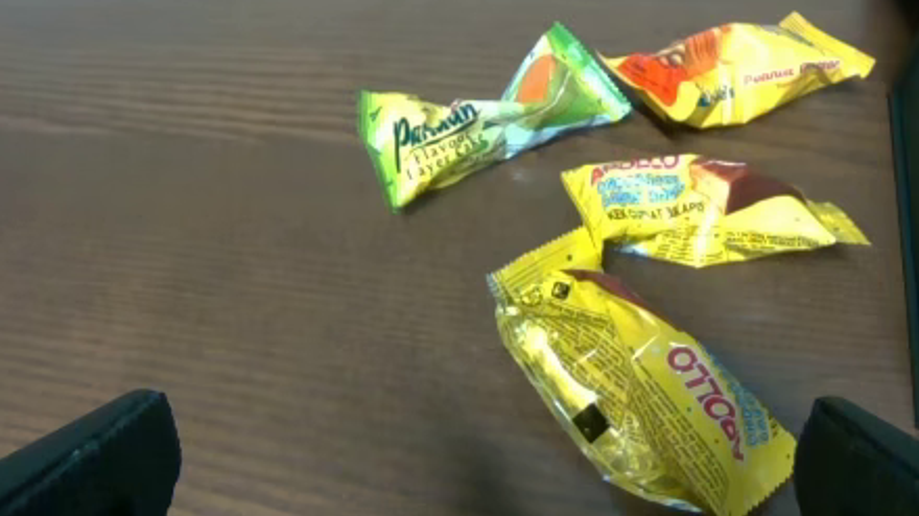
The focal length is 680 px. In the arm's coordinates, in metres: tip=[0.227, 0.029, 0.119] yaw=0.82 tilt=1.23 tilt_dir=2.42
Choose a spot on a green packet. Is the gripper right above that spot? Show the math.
Green packet: pixel (431, 141)
Going straight down, the gripper lands: below the picture
Error right in the picture ≈ -0.028 m
Error up in the picture ≈ 0.178 m
Picture right, in the arm's axes = (cos(yaw), sin(yaw)) = (cos(0.82), sin(0.82)) = (0.682, 0.731)
Picture up, in the arm's axes = (-sin(yaw), cos(yaw)) = (-0.731, 0.682)
Move = error right × picture right + error up × picture up = -0.028 × (0.682, 0.731) + 0.178 × (-0.731, 0.682) = (-0.149, 0.101) m
New position = tip + move = (0.227, 0.029) + (-0.149, 0.101) = (0.078, 0.130) m
Length of the move = √((-0.149)² + 0.101²) = 0.180 m
Lined up (within 0.02 m)? 0.180 ≥ 0.02, so no
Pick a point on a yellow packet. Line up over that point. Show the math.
Yellow packet: pixel (677, 433)
Going straight down, the gripper lands: below the picture
Error right in the picture ≈ 0.053 m
Error up in the picture ≈ 0.046 m
Picture right, in the arm's axes = (cos(yaw), sin(yaw)) = (cos(0.82), sin(0.82)) = (0.682, 0.731)
Picture up, in the arm's axes = (-sin(yaw), cos(yaw)) = (-0.731, 0.682)
Move = error right × picture right + error up × picture up = 0.053 × (0.682, 0.731) + 0.046 × (-0.731, 0.682) = (0.003, 0.070) m
New position = tip + move = (0.227, 0.029) + (0.003, 0.070) = (0.230, 0.099) m
Length of the move = √(0.003² + 0.070²) = 0.070 m
Already lined up (within 0.02 m)? 0.070 ≥ 0.02, so no
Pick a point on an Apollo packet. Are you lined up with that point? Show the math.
Apollo packet: pixel (734, 72)
Going straight down, the gripper lands: below the picture
Error right in the picture ≈ 0.109 m
Error up in the picture ≈ 0.216 m
Picture right, in the arm's axes = (cos(yaw), sin(yaw)) = (cos(0.82), sin(0.82)) = (0.682, 0.731)
Picture up, in the arm's axes = (-sin(yaw), cos(yaw)) = (-0.731, 0.682)
Move = error right × picture right + error up × picture up = 0.109 × (0.682, 0.731) + 0.216 × (-0.731, 0.682) = (-0.084, 0.227) m
New position = tip + move = (0.227, 0.029) + (-0.084, 0.227) = (0.143, 0.256) m
Length of the move = √((-0.084)² + 0.227²) = 0.242 m
Lined up (within 0.02 m)? 0.242 ≥ 0.02, so no
